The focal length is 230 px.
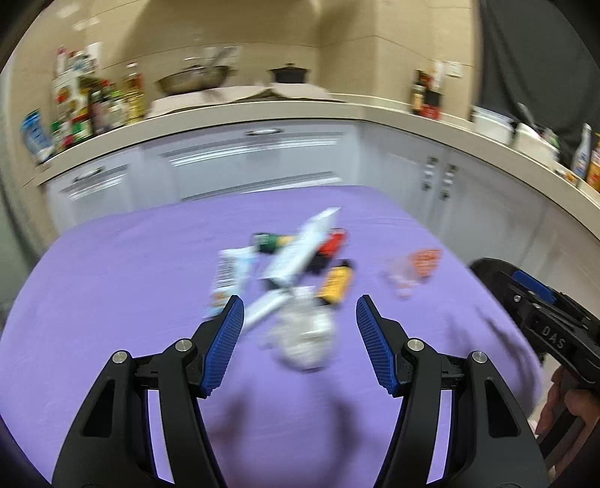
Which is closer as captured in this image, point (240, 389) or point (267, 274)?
point (240, 389)

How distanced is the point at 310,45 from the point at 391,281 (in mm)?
1428

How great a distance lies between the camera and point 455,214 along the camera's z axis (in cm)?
59.5

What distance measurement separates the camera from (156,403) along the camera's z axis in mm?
130

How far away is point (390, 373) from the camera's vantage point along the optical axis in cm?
6.6

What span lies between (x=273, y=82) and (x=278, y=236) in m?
0.896

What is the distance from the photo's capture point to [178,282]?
249 mm

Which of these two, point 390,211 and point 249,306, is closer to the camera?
point 249,306

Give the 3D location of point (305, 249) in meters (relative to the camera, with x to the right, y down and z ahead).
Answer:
(0.005, 0.007, 0.254)

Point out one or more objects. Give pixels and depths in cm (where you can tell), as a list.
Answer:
- purple table (113, 285): 23.1 cm
- orange packet (420, 263): 23.9 cm
- crumpled clear wrapper (304, 334)

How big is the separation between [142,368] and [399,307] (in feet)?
0.771

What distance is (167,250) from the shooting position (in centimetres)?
29.6

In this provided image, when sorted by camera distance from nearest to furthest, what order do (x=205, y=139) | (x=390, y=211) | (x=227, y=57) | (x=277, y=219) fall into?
(x=277, y=219)
(x=390, y=211)
(x=205, y=139)
(x=227, y=57)

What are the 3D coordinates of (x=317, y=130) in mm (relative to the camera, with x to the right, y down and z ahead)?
(56, -408, 774)

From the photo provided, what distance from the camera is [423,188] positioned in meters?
0.674

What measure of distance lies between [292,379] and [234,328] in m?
0.100

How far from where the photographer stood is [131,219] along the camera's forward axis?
36.8 cm

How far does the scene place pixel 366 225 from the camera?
0.361m
